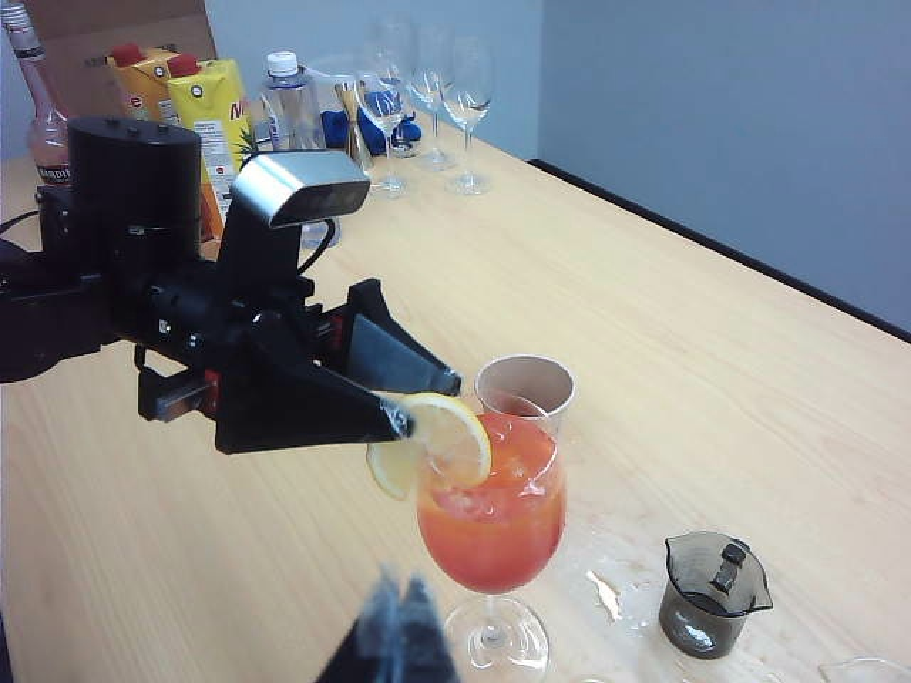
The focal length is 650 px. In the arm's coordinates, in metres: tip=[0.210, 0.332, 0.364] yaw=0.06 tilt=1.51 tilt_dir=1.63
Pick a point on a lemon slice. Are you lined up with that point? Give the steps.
Lemon slice: at (447, 434)
Spot straight below the gripper: below the image
Offset right in the image ≈ -0.003 m
Offset up in the image ≈ 0.160 m
Image right, in the arm's axes = (cos(yaw), sin(yaw)) = (cos(0.06), sin(0.06)) = (0.998, 0.060)
Image up, in the arm's axes = (-sin(yaw), cos(yaw)) = (-0.060, 0.998)
Move = offset right * image right + offset up * image up = -0.003 * (0.998, 0.060) + 0.160 * (-0.060, 0.998) = (-0.013, 0.160) m
New position = tip + move = (0.210, 0.332) + (-0.013, 0.160) = (0.197, 0.492) m
Distance to move = sqrt((-0.013)^2 + 0.160^2) = 0.161 m
Lined up (within 0.02 m)? 0.161 >= 0.02, so no
